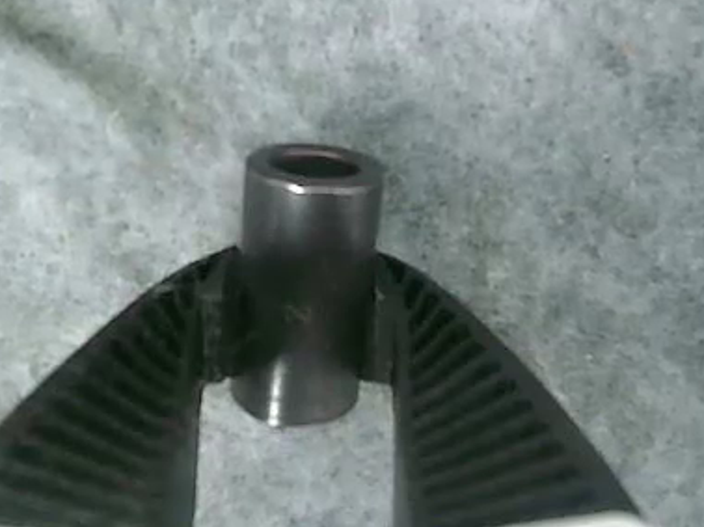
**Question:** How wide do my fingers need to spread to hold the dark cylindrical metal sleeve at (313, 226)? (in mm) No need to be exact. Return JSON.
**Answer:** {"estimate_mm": 17}

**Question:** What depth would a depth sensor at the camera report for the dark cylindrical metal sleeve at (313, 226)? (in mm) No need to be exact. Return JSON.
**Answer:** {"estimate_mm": 107}

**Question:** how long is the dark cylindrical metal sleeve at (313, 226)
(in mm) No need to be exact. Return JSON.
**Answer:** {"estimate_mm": 39}

